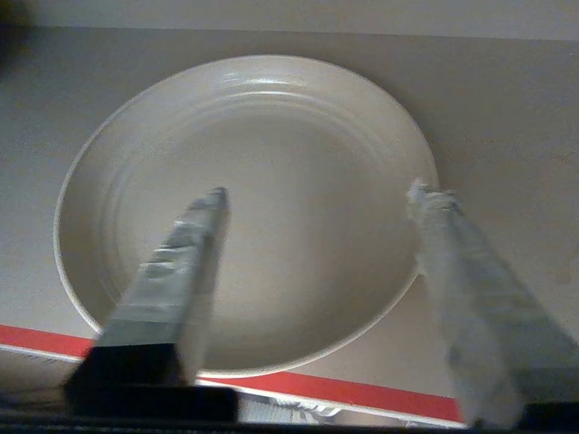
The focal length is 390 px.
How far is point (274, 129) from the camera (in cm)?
25.8
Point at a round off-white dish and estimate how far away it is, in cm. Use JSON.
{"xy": [274, 127], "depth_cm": 25.8}
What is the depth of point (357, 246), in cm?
21.0
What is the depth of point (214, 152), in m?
0.251
